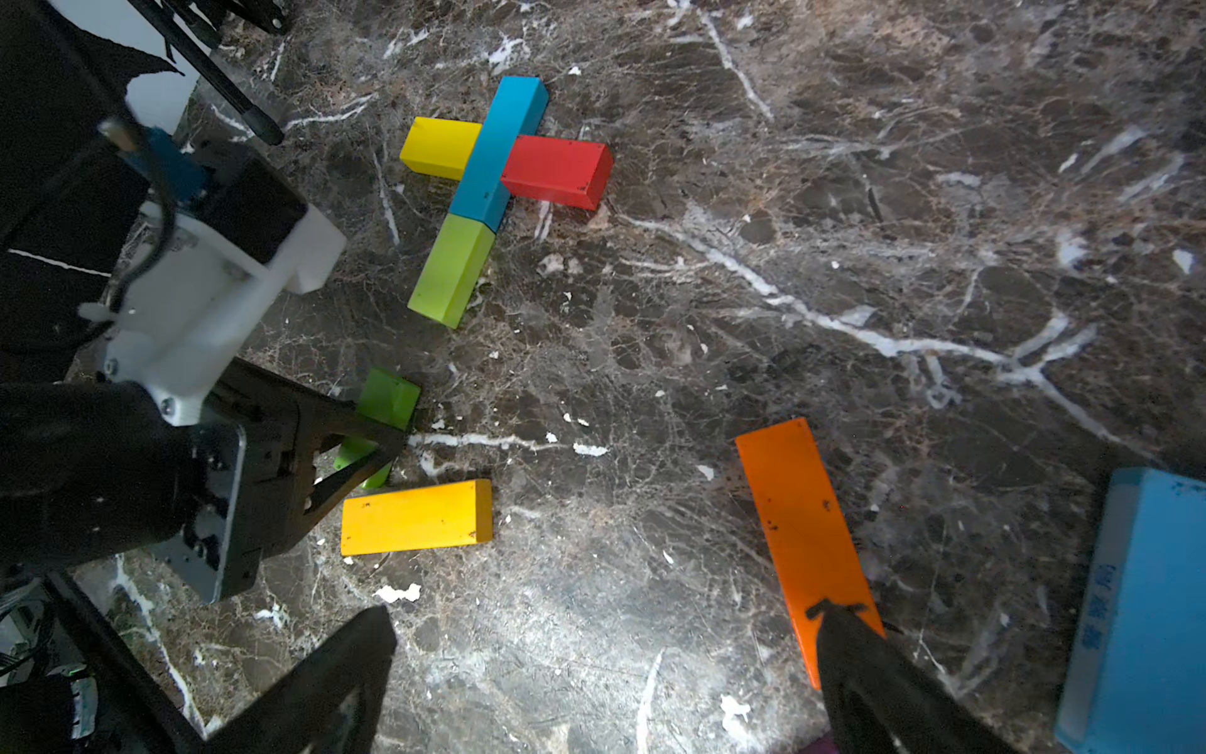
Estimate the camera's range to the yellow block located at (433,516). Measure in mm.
about 220mm

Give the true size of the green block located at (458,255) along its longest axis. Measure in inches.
about 2in

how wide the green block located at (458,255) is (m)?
about 0.03m

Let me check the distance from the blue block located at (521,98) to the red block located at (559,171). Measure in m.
about 0.06m

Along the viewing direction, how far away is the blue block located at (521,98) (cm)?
about 26cm

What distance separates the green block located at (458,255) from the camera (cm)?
about 25cm

